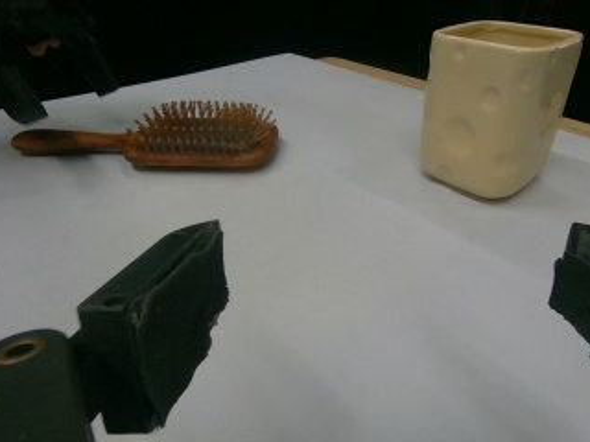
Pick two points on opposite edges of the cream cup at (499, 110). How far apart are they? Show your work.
Real span ≈ 9.6 cm
Opposite edges: (425, 102), (559, 118)
Span in pixels = sqrt((559 - 425)^2 + (118 - 102)^2) = 135 px
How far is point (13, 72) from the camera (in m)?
0.309
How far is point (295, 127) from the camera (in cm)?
42.0
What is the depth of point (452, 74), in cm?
26.9
